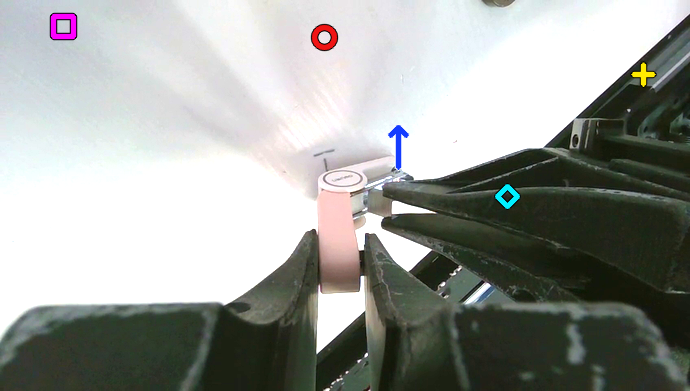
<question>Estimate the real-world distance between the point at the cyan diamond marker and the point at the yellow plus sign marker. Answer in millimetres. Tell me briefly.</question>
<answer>About 285 mm, straight-line.</answer>
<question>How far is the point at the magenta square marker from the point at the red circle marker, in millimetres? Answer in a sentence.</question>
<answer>It's about 102 mm.</answer>
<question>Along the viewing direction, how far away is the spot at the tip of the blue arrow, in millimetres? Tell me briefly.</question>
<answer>Roughly 210 mm.</answer>
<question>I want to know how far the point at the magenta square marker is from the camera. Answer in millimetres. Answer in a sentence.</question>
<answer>I'd estimate 125 mm.</answer>
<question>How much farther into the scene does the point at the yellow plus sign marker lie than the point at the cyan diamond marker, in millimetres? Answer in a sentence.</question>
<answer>That's about 174 mm.</answer>
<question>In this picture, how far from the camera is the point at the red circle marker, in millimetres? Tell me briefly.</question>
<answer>Close to 167 mm.</answer>
